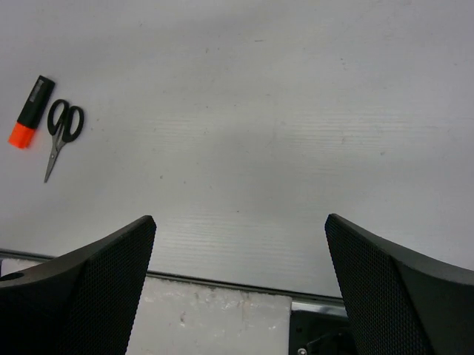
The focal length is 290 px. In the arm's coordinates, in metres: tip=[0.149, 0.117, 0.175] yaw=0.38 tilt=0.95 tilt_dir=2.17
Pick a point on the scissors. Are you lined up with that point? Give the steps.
Scissors: pixel (61, 133)
Where the gripper would land if it went straight down: (288, 205)
Error right in the picture ≈ -0.306 m
Error up in the picture ≈ 0.093 m
Picture right, in the arm's axes = (cos(yaw), sin(yaw)) = (cos(0.38), sin(0.38)) = (0.929, 0.371)
Picture up, in the arm's axes = (-sin(yaw), cos(yaw)) = (-0.371, 0.929)
Move = error right × picture right + error up × picture up = -0.306 × (0.929, 0.371) + 0.093 × (-0.371, 0.929) = (-0.319, -0.027) m
Target = tip + move = (0.149, 0.117) + (-0.319, -0.027) = (-0.170, 0.090) m
Distance to move = √((-0.319)² + (-0.027)²) = 0.320 m
Lined up (within 0.02 m)? 0.320 ≥ 0.02, so no
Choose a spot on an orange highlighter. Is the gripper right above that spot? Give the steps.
Orange highlighter: pixel (32, 111)
Where the gripper would land if it went straight down: (288, 205)
Error right in the picture ≈ -0.347 m
Error up in the picture ≈ 0.124 m
Picture right, in the arm's axes = (cos(yaw), sin(yaw)) = (cos(0.38), sin(0.38)) = (0.929, 0.371)
Picture up, in the arm's axes = (-sin(yaw), cos(yaw)) = (-0.371, 0.929)
Move = error right × picture right + error up × picture up = -0.347 × (0.929, 0.371) + 0.124 × (-0.371, 0.929) = (-0.368, -0.014) m
Target = tip + move = (0.149, 0.117) + (-0.368, -0.014) = (-0.219, 0.103) m
Distance to move = √((-0.368)² + (-0.014)²) = 0.368 m
Lined up (within 0.02 m)? 0.368 ≥ 0.02, so no
